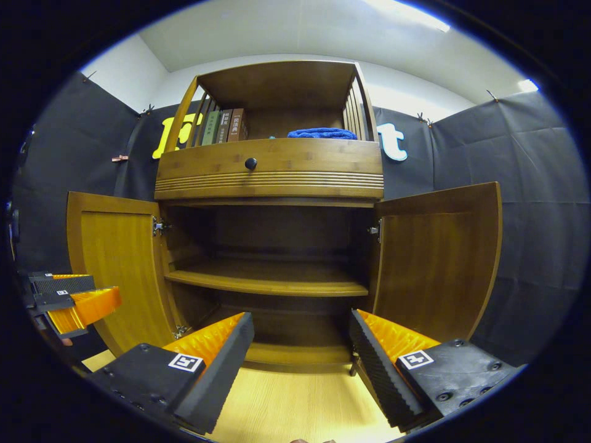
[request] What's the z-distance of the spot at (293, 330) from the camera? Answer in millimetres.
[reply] Roughly 639 millimetres.
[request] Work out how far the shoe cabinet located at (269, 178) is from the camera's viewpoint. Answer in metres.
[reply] Roughly 0.391 metres.
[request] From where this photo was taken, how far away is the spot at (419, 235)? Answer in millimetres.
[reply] Roughly 264 millimetres.
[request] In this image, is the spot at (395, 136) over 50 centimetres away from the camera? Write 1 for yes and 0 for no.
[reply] 1
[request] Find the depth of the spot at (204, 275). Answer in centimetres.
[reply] Roughly 47.4 centimetres.
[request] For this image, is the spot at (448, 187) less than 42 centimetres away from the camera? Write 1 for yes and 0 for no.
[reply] 0
